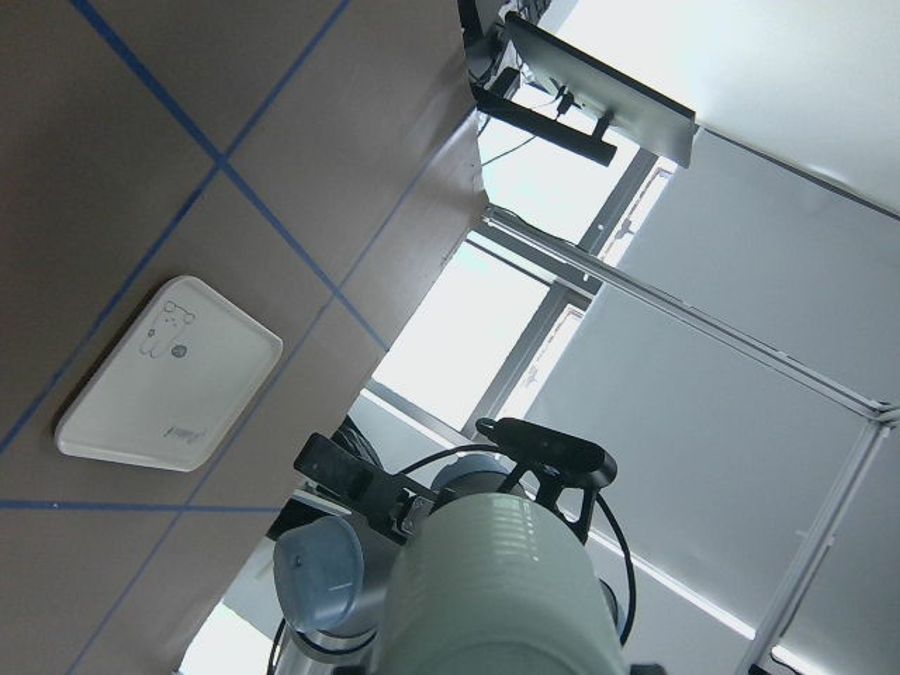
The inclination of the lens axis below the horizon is 14°.
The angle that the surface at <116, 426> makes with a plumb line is 87°.
